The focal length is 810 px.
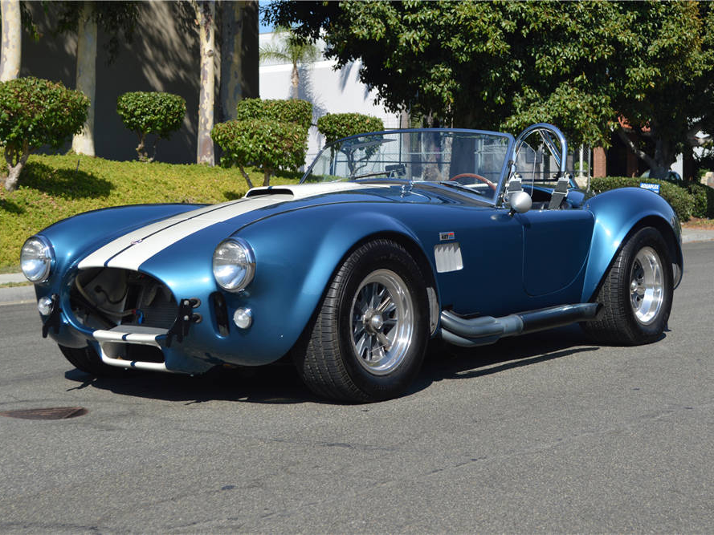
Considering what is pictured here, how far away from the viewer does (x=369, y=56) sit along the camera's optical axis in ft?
62.1

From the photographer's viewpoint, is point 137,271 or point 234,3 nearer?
point 137,271

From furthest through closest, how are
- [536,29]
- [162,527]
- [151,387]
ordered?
[536,29]
[151,387]
[162,527]

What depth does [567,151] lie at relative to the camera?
5714mm

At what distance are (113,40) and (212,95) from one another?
3610 mm

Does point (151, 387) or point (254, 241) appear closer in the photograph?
point (254, 241)

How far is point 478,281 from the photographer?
181 inches

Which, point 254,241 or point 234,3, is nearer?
point 254,241

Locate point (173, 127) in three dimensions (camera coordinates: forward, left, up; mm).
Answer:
(18615, 4224, 3243)

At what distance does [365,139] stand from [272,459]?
304cm

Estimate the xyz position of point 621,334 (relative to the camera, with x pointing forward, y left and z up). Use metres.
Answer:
(5.59, -1.84, -0.47)

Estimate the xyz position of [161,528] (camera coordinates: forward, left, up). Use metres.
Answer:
(2.62, 0.63, -0.85)

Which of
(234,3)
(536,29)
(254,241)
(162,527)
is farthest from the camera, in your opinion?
(234,3)

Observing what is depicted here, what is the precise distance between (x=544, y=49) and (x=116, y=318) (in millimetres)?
13727

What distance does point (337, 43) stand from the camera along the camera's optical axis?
17.9 m

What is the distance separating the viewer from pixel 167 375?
4.97 meters

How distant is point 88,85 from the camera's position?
17362 millimetres

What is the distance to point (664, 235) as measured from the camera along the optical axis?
19.8 feet

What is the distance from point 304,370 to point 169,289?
0.76 meters

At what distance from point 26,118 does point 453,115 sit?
9.60 m

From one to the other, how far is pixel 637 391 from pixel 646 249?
169cm

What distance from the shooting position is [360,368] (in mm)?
3990

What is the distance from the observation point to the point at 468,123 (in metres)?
18.2
